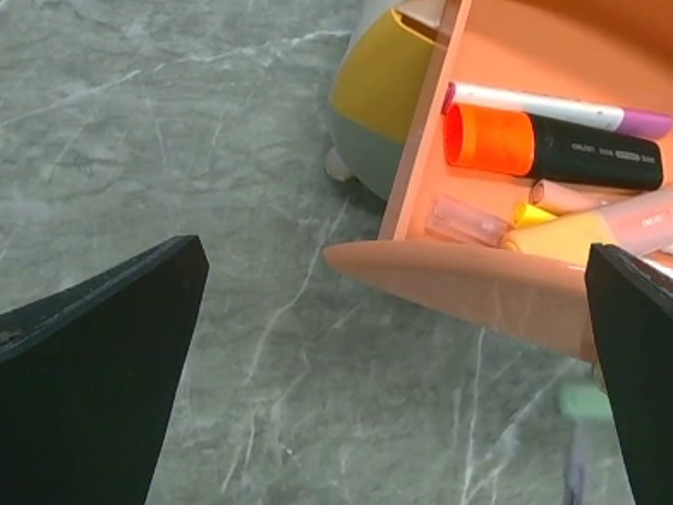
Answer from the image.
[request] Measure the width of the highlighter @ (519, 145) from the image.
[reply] 2.4 cm.
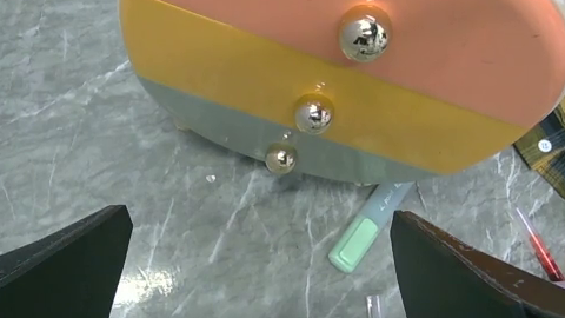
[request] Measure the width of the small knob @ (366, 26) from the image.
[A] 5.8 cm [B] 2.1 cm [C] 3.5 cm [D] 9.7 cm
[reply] B
